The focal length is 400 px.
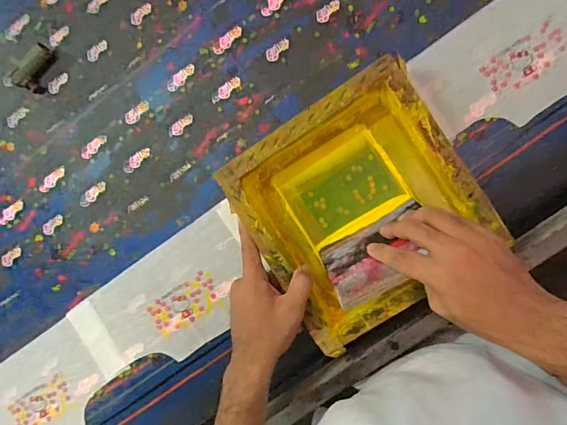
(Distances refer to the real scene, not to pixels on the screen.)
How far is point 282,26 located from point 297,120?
141mm

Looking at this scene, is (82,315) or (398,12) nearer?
(398,12)

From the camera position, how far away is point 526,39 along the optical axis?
443 millimetres

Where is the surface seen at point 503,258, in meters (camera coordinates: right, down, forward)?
(0.192, 0.040, 0.338)

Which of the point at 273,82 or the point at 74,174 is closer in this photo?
the point at 273,82

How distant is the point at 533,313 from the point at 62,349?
1.827 ft

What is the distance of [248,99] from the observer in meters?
0.505

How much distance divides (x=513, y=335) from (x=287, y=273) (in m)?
0.230

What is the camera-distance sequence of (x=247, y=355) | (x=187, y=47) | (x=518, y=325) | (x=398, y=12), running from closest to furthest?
(x=518, y=325), (x=247, y=355), (x=398, y=12), (x=187, y=47)

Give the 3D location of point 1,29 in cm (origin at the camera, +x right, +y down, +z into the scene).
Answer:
(-39.2, -25.7, 58.5)

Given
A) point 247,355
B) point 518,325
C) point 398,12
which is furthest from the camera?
point 398,12

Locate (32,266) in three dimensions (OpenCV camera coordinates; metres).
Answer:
(-0.340, 0.074, 0.567)

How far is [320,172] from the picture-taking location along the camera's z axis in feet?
1.577

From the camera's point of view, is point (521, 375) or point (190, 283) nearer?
point (521, 375)

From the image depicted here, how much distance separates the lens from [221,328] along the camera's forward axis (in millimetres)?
518

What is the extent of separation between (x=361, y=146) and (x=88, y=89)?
1.226 ft

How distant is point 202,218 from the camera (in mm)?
521

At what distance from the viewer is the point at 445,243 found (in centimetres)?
34.4

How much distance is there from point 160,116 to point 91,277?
232 millimetres

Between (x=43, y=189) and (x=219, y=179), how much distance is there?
10.58 inches

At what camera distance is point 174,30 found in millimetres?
529

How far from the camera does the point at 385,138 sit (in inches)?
18.57

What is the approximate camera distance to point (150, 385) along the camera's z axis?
543mm
